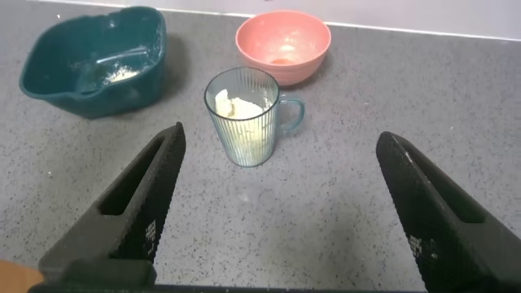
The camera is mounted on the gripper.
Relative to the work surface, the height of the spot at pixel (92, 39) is fifty-four millimetres.
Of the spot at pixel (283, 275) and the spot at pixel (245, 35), the spot at pixel (283, 275) is lower.
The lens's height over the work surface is three hundred seventeen millimetres.
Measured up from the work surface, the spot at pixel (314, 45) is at forty-three millimetres.
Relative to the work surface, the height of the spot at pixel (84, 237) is two hundred fifty millimetres.
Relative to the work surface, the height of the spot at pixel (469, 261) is two hundred forty-two millimetres.
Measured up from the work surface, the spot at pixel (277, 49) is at twenty-one millimetres.
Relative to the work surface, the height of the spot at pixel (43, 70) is sixty-four millimetres.
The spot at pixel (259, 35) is forty-eight millimetres above the work surface.
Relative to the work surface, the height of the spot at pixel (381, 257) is zero millimetres.
